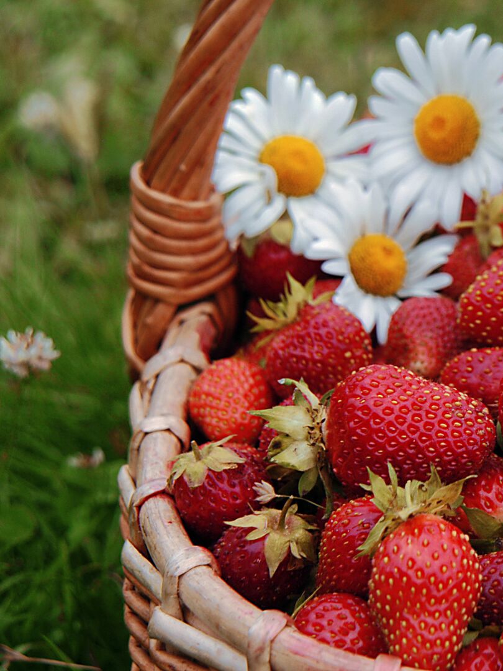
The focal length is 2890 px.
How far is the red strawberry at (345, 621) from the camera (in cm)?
79.2
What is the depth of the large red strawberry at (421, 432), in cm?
81.2
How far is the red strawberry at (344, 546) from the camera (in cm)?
80.2
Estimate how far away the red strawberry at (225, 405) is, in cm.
85.9
